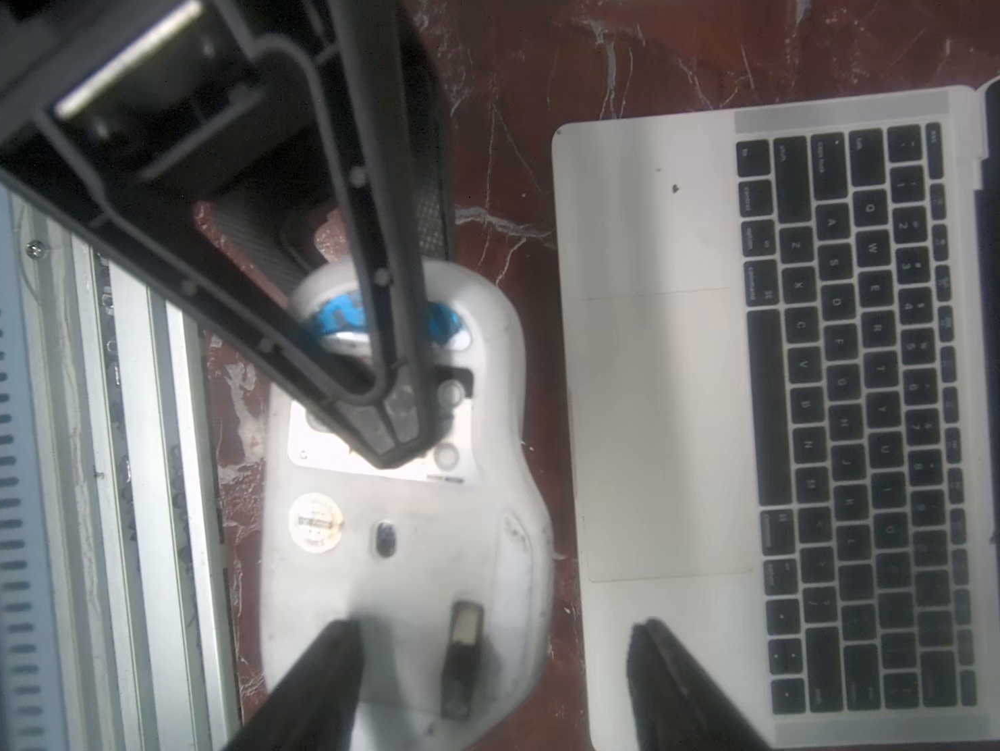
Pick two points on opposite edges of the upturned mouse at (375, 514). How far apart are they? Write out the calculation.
Physical size ≈ 6.2 cm
Opposite edges: (262, 513), (549, 518)
Size in pixels = √((549 - 262)² + (518 - 513)²) = 287 px
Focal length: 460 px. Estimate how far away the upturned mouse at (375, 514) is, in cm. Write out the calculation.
Depth = focal length · physical size / size in pixels = 460 · 6.2 / 287 = 9.9 cm
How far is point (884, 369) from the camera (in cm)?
22.9
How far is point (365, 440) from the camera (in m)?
0.09
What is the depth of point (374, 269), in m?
0.08
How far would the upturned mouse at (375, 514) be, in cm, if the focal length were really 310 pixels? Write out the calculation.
Depth = focal length · physical size / size in pixels = 310 · 6.2 / 287 = 6.7 cm
